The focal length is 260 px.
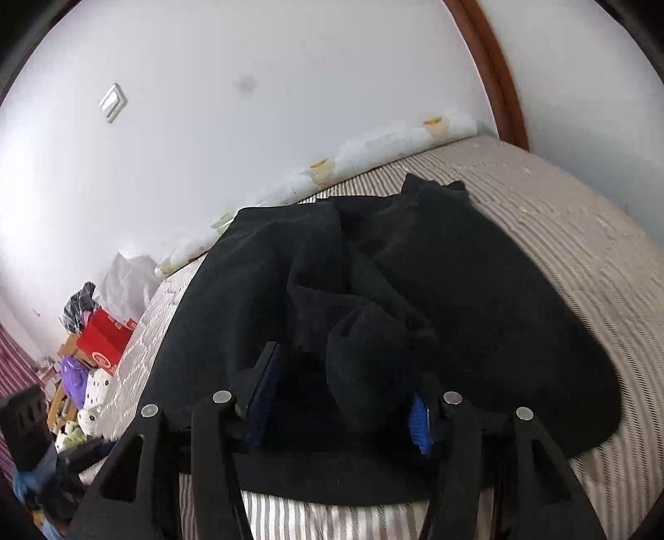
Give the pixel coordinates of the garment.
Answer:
(457, 266)

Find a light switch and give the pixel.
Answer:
[113, 102]

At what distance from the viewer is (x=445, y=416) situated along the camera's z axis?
0.07 metres

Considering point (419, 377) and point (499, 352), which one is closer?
point (419, 377)

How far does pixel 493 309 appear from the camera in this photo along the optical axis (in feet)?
0.48

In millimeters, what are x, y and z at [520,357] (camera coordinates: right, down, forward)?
(113, 45, 118)

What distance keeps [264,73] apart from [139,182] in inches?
17.40

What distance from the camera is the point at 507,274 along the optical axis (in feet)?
0.52

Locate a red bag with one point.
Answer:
[104,341]

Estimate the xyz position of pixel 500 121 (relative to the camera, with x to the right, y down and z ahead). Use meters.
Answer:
(0.368, -0.355, 0.385)

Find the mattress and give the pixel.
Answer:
[581,224]

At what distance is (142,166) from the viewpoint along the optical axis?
1.586 ft

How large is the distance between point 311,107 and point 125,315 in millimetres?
797

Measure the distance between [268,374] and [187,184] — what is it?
62.4cm

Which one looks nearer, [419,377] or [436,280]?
[419,377]

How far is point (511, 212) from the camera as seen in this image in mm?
228

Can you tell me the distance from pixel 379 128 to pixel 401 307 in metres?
0.46

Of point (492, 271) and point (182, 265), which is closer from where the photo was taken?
point (492, 271)

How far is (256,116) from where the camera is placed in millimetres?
437

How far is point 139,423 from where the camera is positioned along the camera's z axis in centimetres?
5.2

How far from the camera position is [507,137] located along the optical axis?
400 mm
